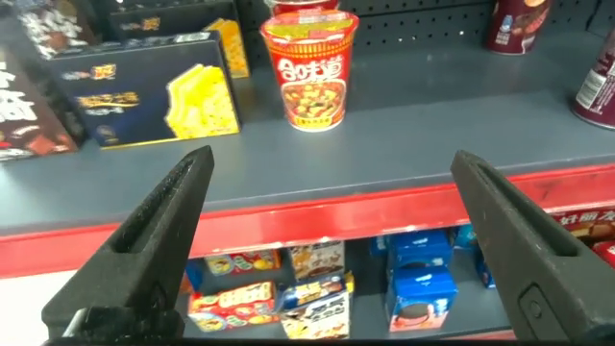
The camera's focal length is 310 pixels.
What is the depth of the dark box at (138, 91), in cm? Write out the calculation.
True size ≈ 15.8 cm
Opposite edges: (71, 100), (228, 81)
Apparent size = √((228 − 71)² + (100 − 81)²) = 158 px
Distance = focal length × true size / apparent size = 310 × 15.8 / 158 = 31.0 cm
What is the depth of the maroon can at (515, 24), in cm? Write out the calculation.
True size ≈ 6.2 cm
Opposite edges: (492, 19), (538, 30)
Apparent size = √((538 − 492)² + (30 − 19)²) = 47 px
Distance = focal length × true size / apparent size = 310 × 6.2 / 47 = 40.9 cm
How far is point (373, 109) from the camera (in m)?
0.38
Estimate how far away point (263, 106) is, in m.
0.39
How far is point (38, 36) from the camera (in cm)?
37.9
